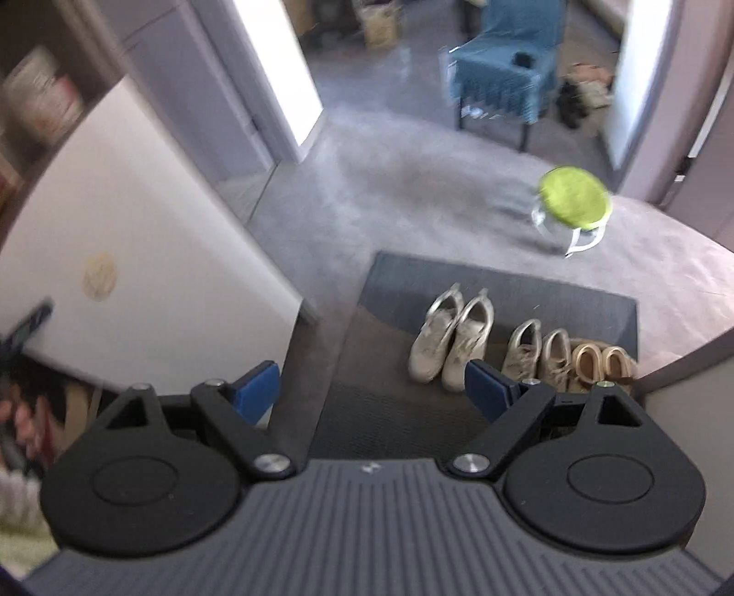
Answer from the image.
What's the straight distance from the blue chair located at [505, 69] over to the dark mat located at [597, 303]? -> 93.6 centimetres
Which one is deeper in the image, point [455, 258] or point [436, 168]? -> Point [436, 168]
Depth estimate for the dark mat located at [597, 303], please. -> 97.8 centimetres
